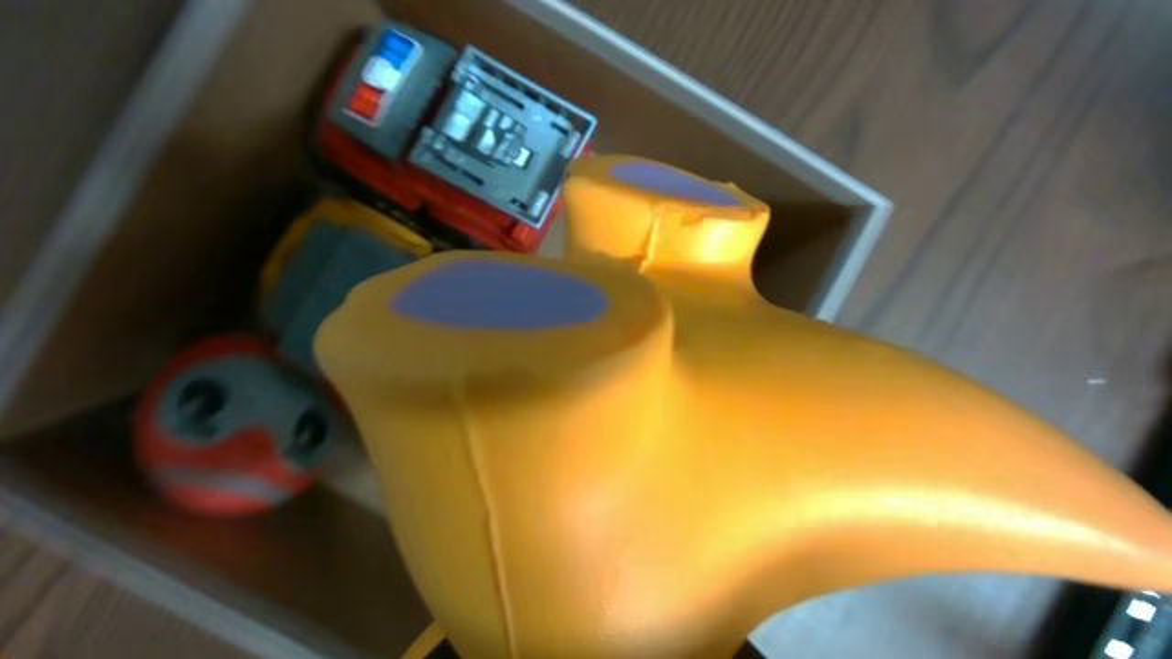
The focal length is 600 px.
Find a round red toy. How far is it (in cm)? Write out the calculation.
Location: (222, 436)
Endpoints: (163, 371), (296, 493)
Apparent span = sqrt((296 - 163)^2 + (493 - 371)^2) = 180 px
Physical span: about 5.3 cm
Distance from the camera = focal length * physical span / apparent span = 600 * 5.3 / 180 = 17.7 cm
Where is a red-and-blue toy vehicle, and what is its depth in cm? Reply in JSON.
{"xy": [449, 136], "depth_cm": 17.6}
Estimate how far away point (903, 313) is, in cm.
27.0
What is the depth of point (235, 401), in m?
0.176
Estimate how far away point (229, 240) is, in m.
0.215
